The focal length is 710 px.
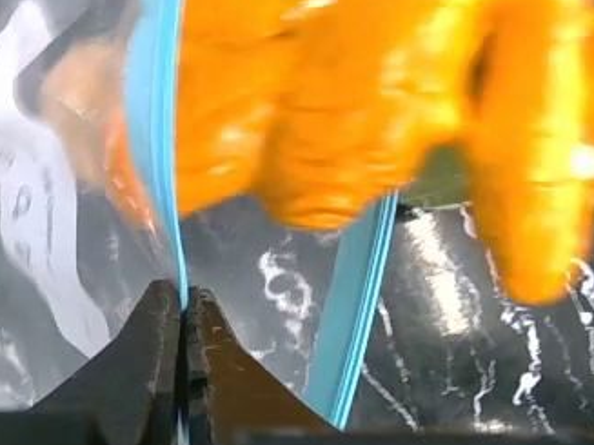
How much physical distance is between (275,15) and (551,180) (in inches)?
2.49

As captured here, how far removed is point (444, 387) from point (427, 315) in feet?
0.143

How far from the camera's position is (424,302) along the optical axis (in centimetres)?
43.9

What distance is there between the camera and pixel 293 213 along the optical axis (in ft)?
0.501

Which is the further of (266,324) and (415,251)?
(415,251)

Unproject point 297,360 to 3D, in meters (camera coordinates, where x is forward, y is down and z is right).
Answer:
(0.412, 0.079, -0.001)

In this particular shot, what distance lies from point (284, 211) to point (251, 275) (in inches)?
10.20

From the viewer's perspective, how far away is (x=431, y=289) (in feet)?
1.448

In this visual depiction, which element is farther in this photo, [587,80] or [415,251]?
[415,251]

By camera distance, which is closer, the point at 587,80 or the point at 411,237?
the point at 587,80

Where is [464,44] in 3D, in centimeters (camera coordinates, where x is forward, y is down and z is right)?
(14.1, -3.4, 3.2)

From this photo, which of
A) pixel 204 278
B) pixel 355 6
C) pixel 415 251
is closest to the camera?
pixel 355 6

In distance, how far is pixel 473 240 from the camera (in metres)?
0.453

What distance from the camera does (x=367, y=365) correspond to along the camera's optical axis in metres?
0.424

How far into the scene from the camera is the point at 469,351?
0.444 meters

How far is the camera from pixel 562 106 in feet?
0.469

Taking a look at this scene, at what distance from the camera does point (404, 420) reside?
1.399 ft

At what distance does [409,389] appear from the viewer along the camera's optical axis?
0.430 metres

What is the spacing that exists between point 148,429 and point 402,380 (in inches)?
14.44

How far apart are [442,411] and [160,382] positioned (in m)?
0.367

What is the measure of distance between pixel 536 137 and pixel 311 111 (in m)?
0.043

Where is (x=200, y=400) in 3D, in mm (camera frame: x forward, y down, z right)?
(91, 23, -13)

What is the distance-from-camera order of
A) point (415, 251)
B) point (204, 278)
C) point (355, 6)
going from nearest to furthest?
point (355, 6) → point (204, 278) → point (415, 251)
